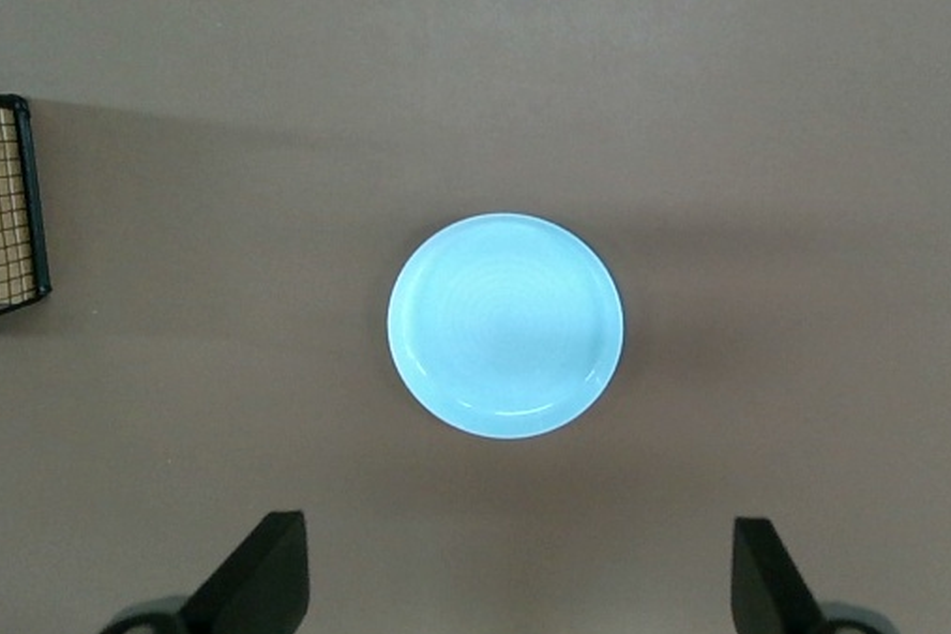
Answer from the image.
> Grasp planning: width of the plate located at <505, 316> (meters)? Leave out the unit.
0.186
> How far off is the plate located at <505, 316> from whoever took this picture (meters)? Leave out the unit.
0.585
